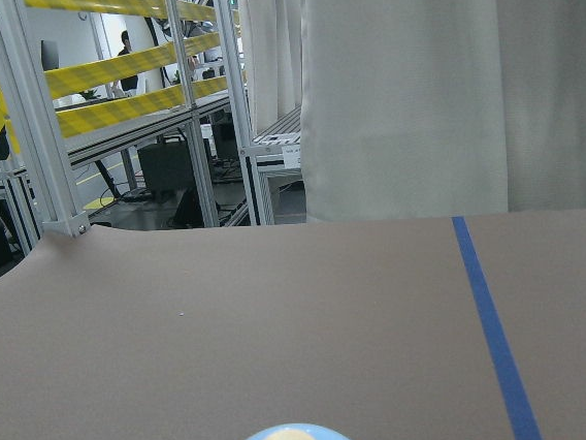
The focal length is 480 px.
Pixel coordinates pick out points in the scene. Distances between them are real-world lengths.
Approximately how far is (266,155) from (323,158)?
0.137m

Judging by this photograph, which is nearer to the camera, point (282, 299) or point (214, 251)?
point (282, 299)

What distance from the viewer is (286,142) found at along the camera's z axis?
1.048 m

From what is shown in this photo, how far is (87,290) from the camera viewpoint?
1.354ft

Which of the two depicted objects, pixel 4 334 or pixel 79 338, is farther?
pixel 4 334

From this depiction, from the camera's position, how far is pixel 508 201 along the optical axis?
930 millimetres

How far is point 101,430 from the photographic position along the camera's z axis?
9.61 inches

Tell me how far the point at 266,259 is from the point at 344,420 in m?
0.209

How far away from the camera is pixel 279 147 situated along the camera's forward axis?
1038 millimetres

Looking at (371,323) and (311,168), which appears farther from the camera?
(311,168)

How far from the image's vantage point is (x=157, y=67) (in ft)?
6.435

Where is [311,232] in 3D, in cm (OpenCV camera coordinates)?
(1.7, 1.2, 46.3)

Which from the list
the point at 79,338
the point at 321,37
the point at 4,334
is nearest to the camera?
the point at 79,338

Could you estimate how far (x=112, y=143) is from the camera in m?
1.596

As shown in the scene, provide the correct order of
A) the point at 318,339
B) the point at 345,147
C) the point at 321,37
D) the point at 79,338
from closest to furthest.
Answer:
the point at 318,339, the point at 79,338, the point at 321,37, the point at 345,147

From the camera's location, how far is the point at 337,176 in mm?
993

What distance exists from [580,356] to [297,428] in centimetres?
14.7

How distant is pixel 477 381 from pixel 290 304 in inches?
5.46

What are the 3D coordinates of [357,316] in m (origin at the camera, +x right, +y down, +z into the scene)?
(0.042, 0.063, 0.311)

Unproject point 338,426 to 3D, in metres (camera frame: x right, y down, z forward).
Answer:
(0.021, 0.096, 0.223)

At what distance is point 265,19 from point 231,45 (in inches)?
11.21

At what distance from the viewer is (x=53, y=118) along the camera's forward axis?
50.7 cm

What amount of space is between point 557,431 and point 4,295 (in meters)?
0.436
